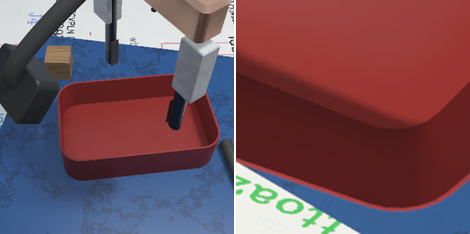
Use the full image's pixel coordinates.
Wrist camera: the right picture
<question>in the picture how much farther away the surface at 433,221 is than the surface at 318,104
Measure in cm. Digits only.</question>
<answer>8.0</answer>
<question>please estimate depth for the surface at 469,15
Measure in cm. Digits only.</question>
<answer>28.0</answer>
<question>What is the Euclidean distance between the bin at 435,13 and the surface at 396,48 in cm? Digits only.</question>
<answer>2.5</answer>
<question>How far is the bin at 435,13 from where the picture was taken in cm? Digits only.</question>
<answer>28.0</answer>
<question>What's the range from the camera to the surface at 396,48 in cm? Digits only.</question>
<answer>29.4</answer>
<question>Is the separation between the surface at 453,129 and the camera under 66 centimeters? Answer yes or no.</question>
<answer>yes</answer>
